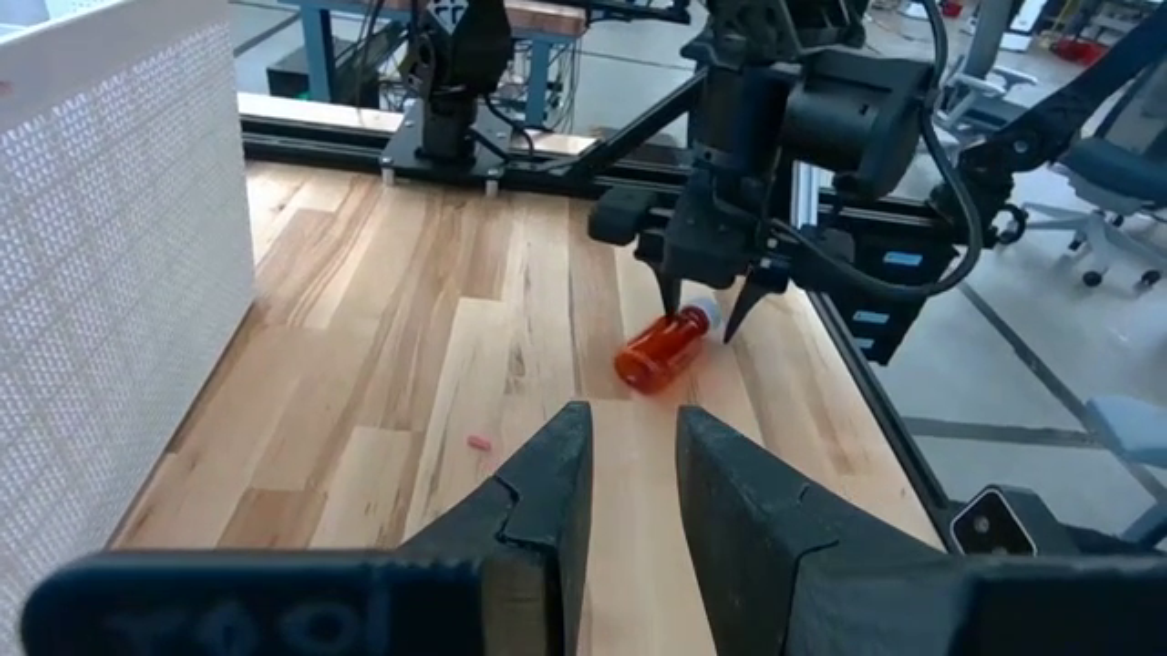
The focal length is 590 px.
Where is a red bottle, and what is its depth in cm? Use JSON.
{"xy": [662, 348], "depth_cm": 44.1}
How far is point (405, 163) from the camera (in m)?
0.625
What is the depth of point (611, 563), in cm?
31.9
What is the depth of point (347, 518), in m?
0.319
